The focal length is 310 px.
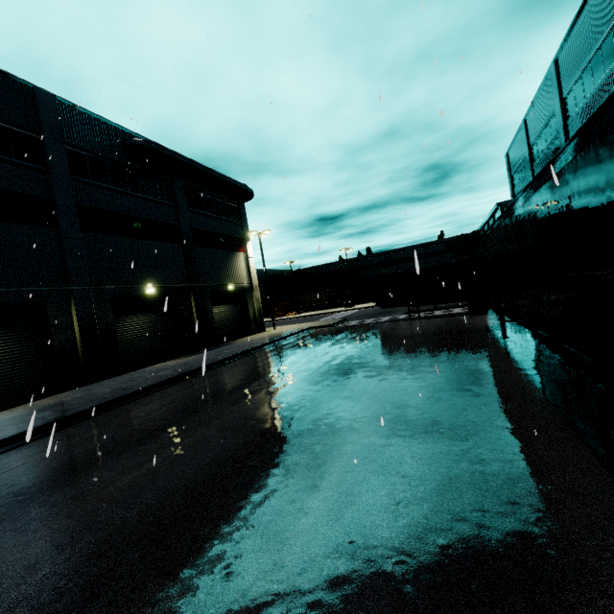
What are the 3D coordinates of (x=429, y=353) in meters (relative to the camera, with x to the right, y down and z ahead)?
(4.54, 1.73, 11.39)

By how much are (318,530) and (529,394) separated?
5.34 metres

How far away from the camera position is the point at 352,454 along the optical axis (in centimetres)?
517

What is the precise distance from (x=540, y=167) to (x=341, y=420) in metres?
29.5

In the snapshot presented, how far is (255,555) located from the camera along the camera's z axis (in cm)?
338

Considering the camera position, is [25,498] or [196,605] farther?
[25,498]

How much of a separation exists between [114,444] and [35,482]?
1521 mm

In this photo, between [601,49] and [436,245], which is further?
[436,245]

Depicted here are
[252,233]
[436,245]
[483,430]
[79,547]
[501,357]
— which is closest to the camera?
[79,547]

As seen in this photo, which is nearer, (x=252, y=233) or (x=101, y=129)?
(x=101, y=129)

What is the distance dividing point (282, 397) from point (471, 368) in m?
5.47

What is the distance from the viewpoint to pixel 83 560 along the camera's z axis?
147 inches

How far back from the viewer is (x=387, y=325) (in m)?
21.7

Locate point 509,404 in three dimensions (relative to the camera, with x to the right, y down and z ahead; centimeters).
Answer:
(402, 193, 608)

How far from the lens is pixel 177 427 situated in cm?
788

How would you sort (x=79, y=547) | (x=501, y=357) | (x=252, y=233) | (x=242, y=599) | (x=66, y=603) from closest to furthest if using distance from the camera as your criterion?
(x=242, y=599) < (x=66, y=603) < (x=79, y=547) < (x=501, y=357) < (x=252, y=233)

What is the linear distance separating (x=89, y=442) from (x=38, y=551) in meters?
4.27

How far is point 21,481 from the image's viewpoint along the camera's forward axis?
622 cm

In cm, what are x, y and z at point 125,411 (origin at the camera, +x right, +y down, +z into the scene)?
(-609, 349, 1029)

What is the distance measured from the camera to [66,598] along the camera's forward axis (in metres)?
3.23

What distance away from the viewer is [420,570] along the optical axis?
2891 millimetres

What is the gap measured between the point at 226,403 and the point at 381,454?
18.4ft

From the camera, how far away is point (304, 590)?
2879 millimetres
